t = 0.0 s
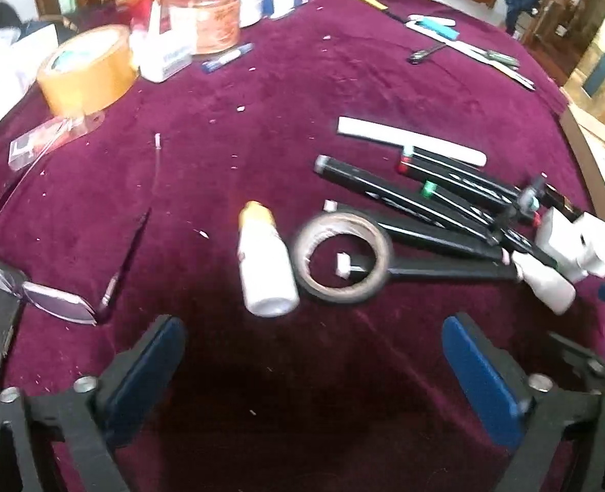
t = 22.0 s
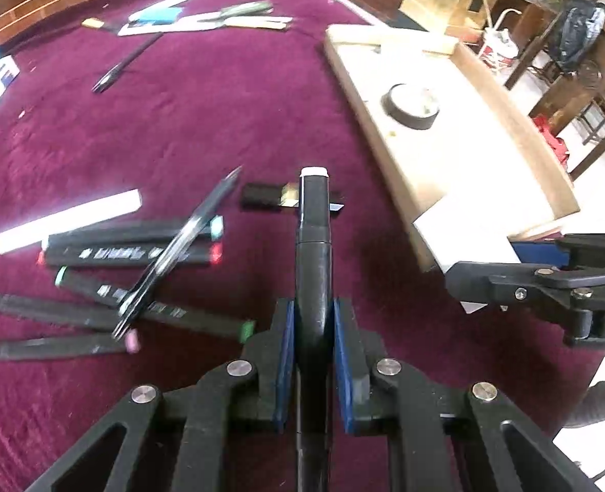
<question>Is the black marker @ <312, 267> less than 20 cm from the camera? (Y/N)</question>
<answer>Y.</answer>
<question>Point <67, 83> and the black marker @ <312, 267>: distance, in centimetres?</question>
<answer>38.6 cm.</answer>
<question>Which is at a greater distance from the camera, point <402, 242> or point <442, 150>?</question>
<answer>Point <442, 150>.</answer>
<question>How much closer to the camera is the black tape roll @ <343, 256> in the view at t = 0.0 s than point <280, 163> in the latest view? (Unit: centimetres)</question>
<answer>7.0 cm.</answer>
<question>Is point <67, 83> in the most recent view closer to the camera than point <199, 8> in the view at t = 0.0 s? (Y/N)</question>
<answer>N.</answer>
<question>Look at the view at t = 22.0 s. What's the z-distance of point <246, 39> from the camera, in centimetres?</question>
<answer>34.2 cm.</answer>
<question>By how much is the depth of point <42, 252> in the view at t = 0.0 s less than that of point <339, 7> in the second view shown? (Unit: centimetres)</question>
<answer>25.3 cm.</answer>
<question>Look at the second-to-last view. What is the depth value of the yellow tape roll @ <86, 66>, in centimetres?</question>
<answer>19.8 cm.</answer>
